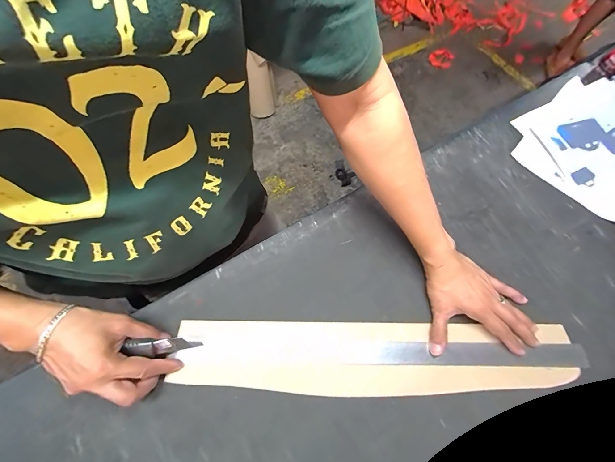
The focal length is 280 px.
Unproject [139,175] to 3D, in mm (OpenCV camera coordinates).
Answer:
(-152, -50, 250)

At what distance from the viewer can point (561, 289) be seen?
437 millimetres

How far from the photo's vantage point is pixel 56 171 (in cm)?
21.1

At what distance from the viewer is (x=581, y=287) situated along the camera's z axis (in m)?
0.440

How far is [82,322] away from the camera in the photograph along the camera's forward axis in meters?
0.313

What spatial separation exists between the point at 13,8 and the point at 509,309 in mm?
544

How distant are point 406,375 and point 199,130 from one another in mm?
407

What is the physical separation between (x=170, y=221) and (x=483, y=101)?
2.049 m

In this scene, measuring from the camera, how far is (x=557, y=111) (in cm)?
56.3

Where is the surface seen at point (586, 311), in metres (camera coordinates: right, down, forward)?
(0.429, 0.124, 0.426)

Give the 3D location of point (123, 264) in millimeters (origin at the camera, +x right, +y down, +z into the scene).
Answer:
(-197, 36, 296)

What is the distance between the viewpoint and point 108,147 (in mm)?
228

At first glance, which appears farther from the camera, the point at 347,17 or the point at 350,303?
the point at 350,303

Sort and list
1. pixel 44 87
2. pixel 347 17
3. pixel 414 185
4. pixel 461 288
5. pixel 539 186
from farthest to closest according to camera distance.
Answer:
pixel 539 186
pixel 461 288
pixel 414 185
pixel 347 17
pixel 44 87

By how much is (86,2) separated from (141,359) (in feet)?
1.110

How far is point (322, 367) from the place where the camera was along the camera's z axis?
37.9cm

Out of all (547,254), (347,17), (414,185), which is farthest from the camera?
(547,254)

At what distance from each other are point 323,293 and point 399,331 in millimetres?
122

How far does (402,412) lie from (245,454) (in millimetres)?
208

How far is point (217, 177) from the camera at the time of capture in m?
0.321

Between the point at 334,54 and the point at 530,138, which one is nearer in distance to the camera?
the point at 334,54

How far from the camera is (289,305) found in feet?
1.349

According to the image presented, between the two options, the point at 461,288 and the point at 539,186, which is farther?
the point at 539,186
